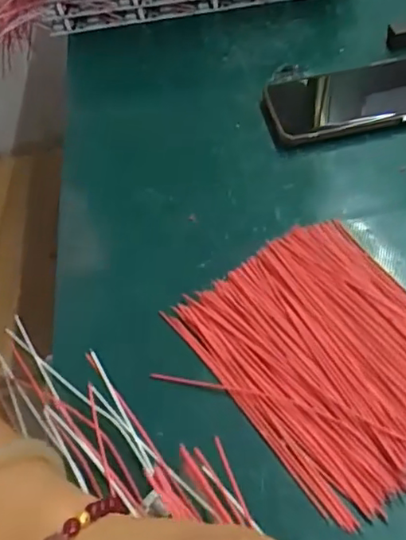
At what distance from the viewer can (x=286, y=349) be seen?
31.1cm

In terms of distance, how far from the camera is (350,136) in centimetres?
42.3

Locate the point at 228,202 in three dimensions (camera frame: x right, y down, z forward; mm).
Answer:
(18, -47, 404)

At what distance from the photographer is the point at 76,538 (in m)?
0.22

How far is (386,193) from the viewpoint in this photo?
0.39m

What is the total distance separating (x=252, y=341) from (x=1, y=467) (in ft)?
0.46

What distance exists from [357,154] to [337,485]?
0.23 metres

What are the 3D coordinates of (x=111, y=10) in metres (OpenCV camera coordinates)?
(-0.092, -0.263, 0.584)

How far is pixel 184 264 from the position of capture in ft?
1.21

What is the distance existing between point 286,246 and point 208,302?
58 millimetres

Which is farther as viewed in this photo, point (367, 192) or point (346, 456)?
point (367, 192)

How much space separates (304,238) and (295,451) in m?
0.13

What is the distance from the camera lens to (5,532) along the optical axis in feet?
0.75

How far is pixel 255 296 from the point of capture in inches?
13.15

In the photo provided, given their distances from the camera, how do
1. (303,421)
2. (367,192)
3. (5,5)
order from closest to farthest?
(303,421)
(367,192)
(5,5)

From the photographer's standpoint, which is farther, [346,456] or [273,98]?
[273,98]

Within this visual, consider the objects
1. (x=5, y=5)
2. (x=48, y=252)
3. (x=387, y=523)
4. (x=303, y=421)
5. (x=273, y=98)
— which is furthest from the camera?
(x=48, y=252)

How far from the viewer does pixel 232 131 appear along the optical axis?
459 mm

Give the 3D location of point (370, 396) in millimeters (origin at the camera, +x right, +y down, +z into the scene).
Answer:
(82, 61, 285)

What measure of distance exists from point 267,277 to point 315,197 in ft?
0.28

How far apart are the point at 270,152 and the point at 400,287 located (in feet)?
0.50

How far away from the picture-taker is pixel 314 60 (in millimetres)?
496

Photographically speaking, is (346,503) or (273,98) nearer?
(346,503)
